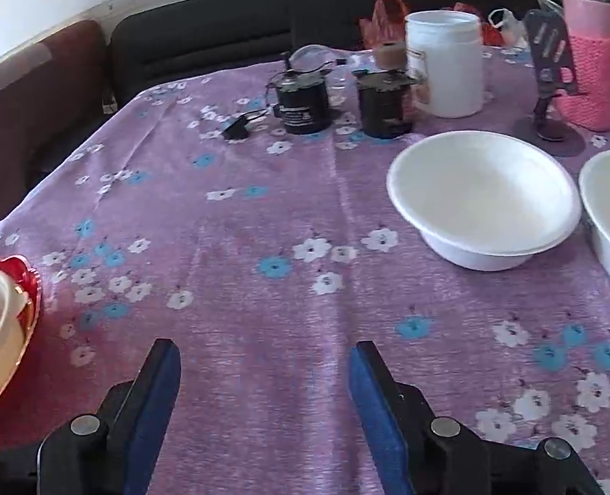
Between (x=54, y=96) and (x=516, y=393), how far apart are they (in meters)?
1.72

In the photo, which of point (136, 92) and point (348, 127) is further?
point (136, 92)

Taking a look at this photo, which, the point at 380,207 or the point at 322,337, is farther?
the point at 380,207

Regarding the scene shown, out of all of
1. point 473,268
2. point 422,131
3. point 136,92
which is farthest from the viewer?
point 136,92

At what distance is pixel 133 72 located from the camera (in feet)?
4.71

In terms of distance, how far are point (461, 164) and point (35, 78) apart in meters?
1.58

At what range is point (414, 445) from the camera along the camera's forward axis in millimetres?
72

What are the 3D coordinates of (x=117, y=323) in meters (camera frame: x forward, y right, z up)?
(0.262, -0.135, -0.056)

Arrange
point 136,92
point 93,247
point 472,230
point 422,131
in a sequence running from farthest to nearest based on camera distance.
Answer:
point 136,92 > point 422,131 > point 93,247 > point 472,230

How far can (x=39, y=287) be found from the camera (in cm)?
23.6

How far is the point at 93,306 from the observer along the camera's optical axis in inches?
10.89

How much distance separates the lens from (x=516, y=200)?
10.50 inches

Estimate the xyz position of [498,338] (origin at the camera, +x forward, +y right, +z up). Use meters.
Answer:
(0.205, 0.112, -0.052)

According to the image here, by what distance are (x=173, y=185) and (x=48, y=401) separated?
0.820 ft

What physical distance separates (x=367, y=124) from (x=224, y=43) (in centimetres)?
124.4

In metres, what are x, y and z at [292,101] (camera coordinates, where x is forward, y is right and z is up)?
(0.403, -0.011, 0.155)

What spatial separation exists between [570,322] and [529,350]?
38 mm

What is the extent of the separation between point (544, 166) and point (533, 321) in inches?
4.55

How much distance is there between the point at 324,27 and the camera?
49.75 inches

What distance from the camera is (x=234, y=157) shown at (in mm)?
412

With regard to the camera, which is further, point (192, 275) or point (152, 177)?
point (152, 177)

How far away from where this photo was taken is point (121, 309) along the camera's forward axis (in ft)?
0.89

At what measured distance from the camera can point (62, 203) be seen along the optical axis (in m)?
0.41
